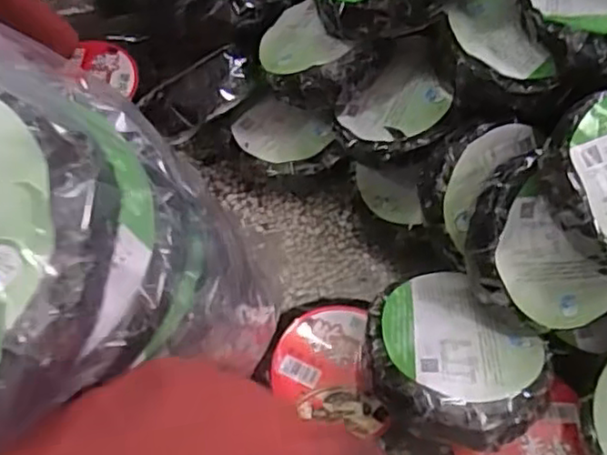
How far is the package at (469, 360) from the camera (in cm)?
59.6
